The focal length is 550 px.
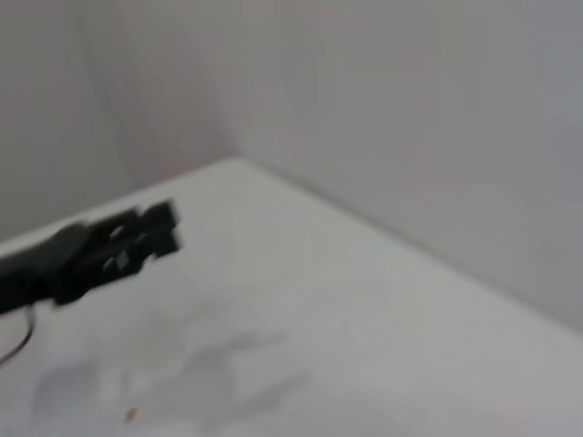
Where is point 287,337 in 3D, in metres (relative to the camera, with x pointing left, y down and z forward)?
(0.009, 0.102, 0.476)

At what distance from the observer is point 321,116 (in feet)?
2.01

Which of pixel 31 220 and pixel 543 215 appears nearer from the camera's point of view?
pixel 543 215

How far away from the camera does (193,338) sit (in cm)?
49.7

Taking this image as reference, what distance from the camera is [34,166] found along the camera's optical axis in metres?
1.16

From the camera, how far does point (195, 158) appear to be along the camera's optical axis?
3.268 feet

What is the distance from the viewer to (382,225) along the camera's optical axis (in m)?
0.59

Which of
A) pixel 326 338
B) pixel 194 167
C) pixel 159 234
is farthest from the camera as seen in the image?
pixel 194 167

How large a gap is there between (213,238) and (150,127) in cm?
55.3

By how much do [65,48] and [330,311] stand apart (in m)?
0.90

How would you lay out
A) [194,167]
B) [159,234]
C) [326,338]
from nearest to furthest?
1. [159,234]
2. [326,338]
3. [194,167]

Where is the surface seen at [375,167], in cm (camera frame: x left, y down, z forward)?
(-7.9, -5.2, 55.4)

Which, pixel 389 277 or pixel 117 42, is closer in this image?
pixel 389 277

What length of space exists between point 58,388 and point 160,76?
62.4cm

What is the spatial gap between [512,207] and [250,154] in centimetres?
46.0

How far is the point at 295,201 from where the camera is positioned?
2.275ft

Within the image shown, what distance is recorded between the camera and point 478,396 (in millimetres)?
393

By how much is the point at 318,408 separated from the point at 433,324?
0.12 metres

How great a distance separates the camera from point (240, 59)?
70.4 cm

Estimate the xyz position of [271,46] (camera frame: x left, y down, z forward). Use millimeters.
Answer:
(29, -196, 626)

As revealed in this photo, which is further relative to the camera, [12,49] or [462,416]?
[12,49]

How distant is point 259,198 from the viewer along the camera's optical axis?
28.32 inches

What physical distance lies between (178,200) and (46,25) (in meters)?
0.58
